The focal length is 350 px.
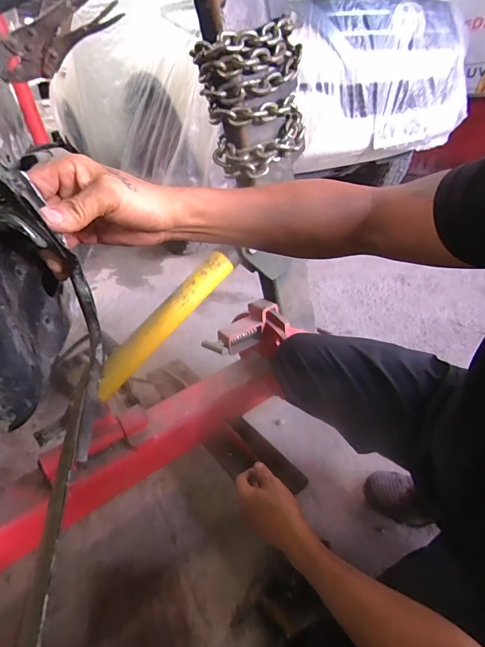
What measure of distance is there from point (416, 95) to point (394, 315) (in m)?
1.041

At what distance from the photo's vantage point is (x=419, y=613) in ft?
1.182

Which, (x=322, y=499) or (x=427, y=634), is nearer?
(x=427, y=634)

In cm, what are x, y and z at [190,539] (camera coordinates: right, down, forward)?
(-11.2, 46.1, 74.9)

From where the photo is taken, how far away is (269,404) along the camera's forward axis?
1024 mm

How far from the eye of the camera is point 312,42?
4.412ft

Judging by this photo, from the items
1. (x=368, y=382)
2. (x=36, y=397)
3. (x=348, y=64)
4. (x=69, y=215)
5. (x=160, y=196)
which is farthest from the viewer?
(x=348, y=64)

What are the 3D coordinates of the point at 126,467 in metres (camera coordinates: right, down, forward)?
(-0.233, 0.290, 0.708)

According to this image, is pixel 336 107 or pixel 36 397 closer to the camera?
pixel 36 397

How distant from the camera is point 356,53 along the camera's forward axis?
56.38 inches

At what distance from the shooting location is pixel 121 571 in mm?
697

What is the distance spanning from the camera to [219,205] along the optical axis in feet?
1.128

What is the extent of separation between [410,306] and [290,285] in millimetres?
799

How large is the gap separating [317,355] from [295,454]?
1.211 feet

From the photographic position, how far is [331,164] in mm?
1655

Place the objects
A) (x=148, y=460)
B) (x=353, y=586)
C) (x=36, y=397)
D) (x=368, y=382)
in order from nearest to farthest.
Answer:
(x=36, y=397) → (x=353, y=586) → (x=368, y=382) → (x=148, y=460)

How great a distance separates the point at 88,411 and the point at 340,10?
1.751 m

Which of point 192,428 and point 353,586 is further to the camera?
point 192,428

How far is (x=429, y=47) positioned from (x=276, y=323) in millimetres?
1622

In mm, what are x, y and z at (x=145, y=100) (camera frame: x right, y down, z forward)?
(-462, -1067, 1677)

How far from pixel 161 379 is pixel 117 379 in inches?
13.65

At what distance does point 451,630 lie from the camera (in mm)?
345

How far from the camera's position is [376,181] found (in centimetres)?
255.2
